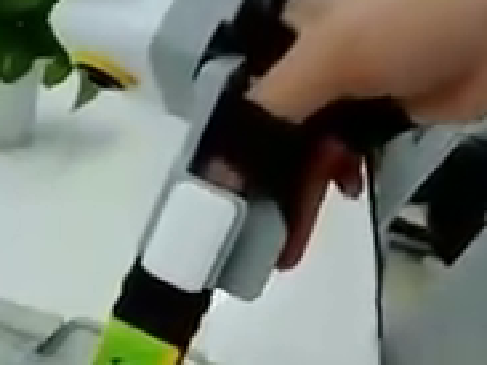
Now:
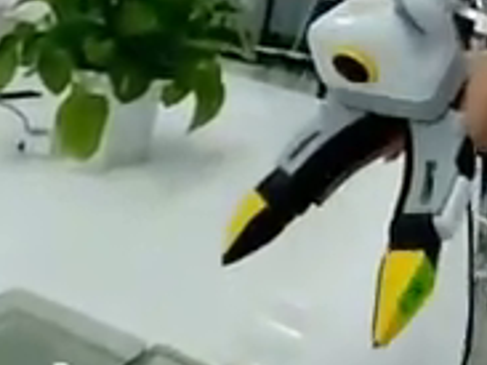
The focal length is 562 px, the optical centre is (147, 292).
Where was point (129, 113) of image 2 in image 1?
[11, 93]
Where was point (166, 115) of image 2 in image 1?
[48, 96]
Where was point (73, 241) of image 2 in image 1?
out of view
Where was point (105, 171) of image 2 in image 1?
out of view
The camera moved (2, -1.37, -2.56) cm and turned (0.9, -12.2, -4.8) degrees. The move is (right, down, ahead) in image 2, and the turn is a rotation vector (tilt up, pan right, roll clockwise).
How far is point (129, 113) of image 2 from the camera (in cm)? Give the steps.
Same point in image 1: (11, 93)
Lens distortion: too large to triangulate
Depth ≈ 72.4 cm
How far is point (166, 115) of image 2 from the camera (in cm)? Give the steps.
Same point in image 1: (48, 96)
Lens distortion: too large to triangulate
Depth ≈ 109.9 cm
